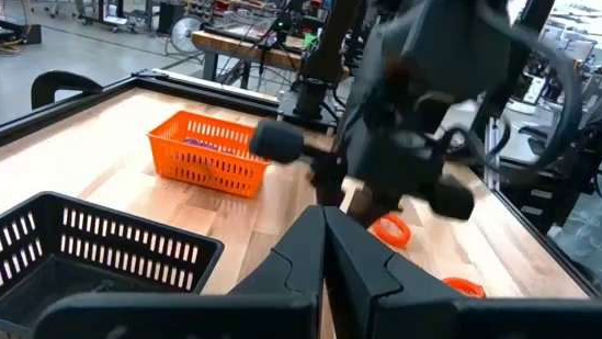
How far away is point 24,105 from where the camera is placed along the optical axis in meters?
2.476

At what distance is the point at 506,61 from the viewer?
21.2cm

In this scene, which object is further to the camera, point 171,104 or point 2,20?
point 2,20

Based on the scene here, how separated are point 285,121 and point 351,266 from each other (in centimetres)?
68.0

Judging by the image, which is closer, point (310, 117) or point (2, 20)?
point (310, 117)

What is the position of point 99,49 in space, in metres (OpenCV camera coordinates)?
(-2.283, -1.352, 3.926)

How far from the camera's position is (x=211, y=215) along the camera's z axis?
39.8 centimetres

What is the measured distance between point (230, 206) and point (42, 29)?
16.221 feet

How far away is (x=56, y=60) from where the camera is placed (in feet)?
11.062

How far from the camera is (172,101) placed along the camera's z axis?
0.716m

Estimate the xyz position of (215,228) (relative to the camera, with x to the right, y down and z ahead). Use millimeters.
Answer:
(-92, 63, 380)

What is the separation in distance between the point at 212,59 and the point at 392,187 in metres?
1.526

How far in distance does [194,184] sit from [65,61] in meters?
3.797

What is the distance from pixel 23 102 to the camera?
8.220 feet

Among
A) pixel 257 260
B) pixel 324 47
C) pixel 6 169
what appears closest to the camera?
pixel 257 260

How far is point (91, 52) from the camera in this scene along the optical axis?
3.803m

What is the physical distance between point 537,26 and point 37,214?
2.609 ft

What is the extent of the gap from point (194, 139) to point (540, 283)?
487 mm

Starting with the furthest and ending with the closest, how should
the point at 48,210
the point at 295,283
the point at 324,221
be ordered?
the point at 48,210 > the point at 324,221 > the point at 295,283

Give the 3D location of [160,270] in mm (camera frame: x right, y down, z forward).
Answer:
(-114, 82, 286)

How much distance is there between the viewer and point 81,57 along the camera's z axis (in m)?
3.592

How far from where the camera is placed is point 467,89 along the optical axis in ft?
0.693

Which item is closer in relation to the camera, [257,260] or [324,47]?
[257,260]
